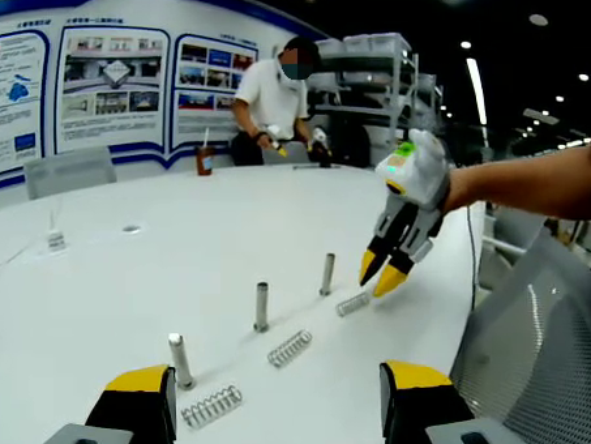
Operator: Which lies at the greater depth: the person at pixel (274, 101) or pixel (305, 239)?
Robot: person at pixel (274, 101)
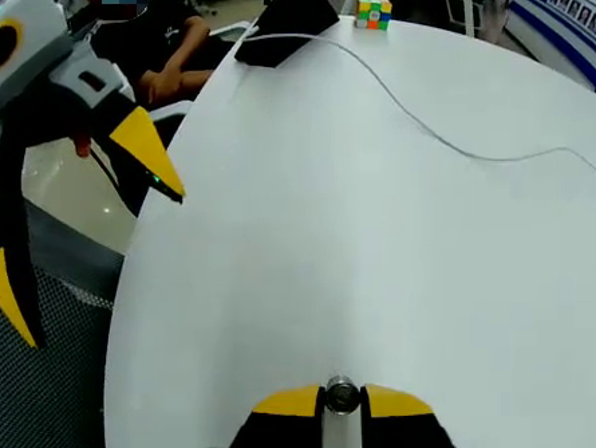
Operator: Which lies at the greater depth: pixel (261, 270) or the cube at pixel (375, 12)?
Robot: cube at pixel (375, 12)
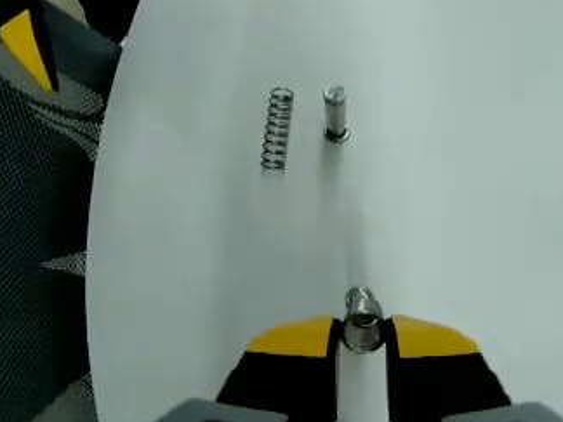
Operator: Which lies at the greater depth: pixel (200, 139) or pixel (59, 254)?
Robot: pixel (59, 254)
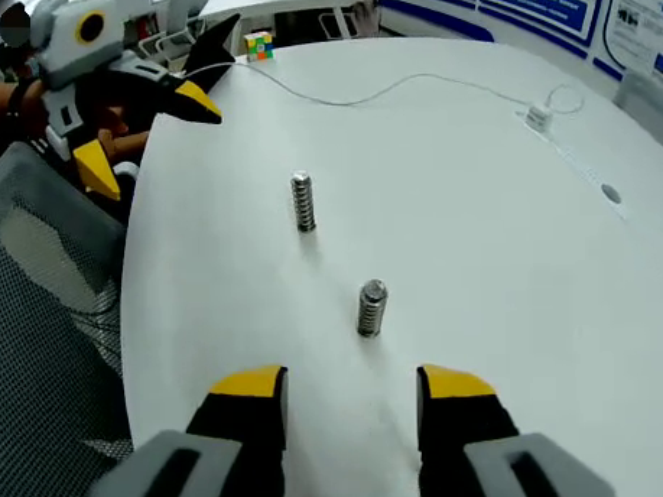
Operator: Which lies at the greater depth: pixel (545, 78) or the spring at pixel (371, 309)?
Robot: pixel (545, 78)
